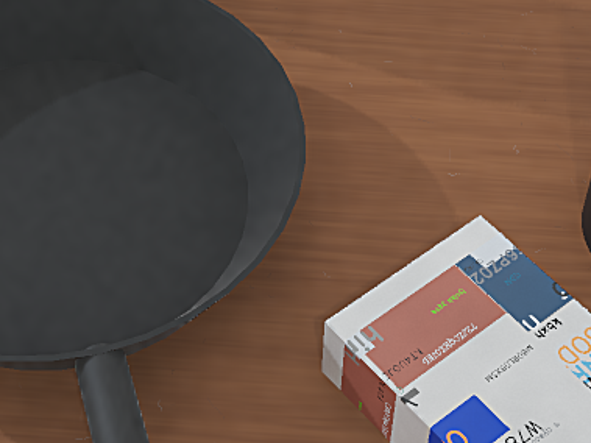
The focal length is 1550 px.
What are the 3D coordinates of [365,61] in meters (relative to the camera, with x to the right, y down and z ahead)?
(0.037, -0.085, 0.821)

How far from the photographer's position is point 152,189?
0.760 m

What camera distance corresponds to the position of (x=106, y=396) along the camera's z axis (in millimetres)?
636

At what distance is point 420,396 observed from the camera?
2.128ft

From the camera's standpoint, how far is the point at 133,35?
2.635 ft

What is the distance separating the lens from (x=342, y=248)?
745mm

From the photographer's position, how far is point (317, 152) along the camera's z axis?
78.2 centimetres

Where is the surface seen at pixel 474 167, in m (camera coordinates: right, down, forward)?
(0.090, -0.027, 0.778)

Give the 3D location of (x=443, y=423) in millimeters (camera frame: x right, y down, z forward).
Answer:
(61, 83, 641)

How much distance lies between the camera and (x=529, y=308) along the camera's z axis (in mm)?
677

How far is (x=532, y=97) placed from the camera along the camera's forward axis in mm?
808

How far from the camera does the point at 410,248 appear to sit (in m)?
0.746
